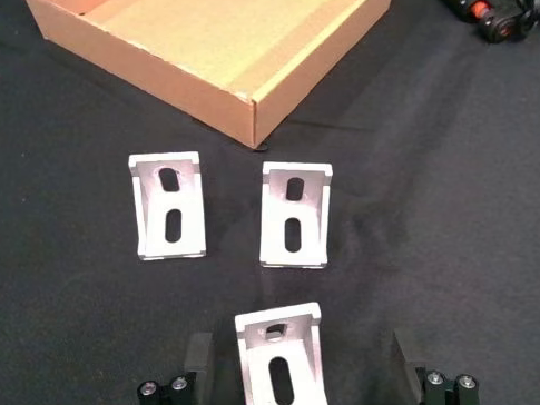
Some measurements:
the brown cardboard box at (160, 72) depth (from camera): 27.9 centimetres
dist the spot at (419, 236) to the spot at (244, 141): 12.1 centimetres
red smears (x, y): not found
